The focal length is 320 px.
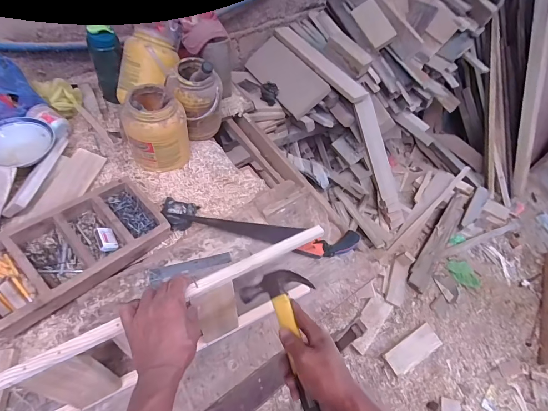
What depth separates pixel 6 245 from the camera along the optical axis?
641mm

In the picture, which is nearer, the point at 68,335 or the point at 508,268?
the point at 68,335

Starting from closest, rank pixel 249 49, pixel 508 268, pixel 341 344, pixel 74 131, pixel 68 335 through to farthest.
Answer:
pixel 68 335 → pixel 74 131 → pixel 341 344 → pixel 249 49 → pixel 508 268

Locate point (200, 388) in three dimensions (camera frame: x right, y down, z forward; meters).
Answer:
(-0.144, 0.359, 0.621)

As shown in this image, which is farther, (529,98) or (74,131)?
(529,98)

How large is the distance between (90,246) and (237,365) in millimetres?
426

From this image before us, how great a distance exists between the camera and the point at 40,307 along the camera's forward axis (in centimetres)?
60.4

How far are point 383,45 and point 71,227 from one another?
4.634 feet

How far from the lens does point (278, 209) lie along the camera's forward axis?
0.870 meters

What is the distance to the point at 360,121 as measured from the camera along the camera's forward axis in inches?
55.10

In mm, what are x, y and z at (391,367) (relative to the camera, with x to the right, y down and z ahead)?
(500, 688, 1344)

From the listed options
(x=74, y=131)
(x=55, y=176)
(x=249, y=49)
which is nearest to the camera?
(x=55, y=176)

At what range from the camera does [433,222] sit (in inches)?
65.16

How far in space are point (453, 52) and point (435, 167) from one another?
729mm

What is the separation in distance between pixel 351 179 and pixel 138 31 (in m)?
1.272

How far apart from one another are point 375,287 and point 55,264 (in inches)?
48.59

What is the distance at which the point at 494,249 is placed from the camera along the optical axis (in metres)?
1.702

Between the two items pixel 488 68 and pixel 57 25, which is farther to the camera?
pixel 488 68

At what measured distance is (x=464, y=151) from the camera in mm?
1903

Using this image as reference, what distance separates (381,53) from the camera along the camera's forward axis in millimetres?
1466

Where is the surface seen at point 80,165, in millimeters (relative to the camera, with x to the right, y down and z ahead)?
(-516, -107, 845)

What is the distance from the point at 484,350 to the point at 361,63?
4.603 ft

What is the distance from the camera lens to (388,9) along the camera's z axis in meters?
1.430
